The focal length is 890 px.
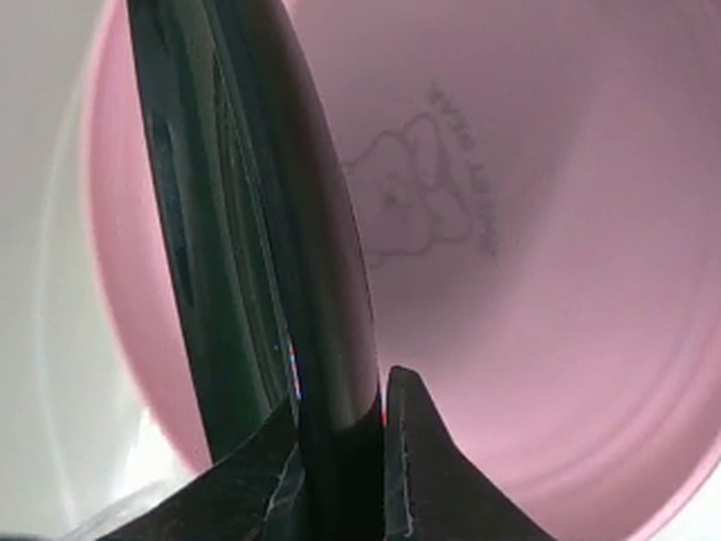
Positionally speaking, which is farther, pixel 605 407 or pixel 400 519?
pixel 605 407

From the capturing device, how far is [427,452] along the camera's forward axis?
102 millimetres

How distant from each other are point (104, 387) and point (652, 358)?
200mm

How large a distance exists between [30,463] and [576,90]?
0.225m

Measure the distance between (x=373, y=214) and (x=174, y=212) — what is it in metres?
0.058

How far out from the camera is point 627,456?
7.97 inches

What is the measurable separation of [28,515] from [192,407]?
10.0cm

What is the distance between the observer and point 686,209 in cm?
19.9

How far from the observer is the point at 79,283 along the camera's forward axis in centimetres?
29.9

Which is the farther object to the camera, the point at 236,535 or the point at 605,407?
the point at 605,407

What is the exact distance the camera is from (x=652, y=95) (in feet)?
0.652

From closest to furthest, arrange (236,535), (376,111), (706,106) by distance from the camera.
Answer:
(236,535), (706,106), (376,111)

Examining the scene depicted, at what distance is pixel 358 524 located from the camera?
8.2 cm

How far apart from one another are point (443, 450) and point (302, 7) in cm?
17.3

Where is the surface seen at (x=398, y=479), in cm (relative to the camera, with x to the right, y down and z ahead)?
(0.4, 2.2, 9.5)

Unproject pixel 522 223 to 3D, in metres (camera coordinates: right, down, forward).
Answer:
(0.041, -0.012, 0.224)

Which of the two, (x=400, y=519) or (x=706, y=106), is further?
(x=706, y=106)

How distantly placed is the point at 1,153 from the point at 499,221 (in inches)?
5.75

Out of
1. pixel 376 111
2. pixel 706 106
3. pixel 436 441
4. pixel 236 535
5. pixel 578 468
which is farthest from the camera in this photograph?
pixel 376 111

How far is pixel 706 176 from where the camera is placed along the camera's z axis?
0.637 feet

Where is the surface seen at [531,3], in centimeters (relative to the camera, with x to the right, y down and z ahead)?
(4.1, -6.4, 21.1)

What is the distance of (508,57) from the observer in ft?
0.714

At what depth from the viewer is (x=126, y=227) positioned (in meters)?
0.272
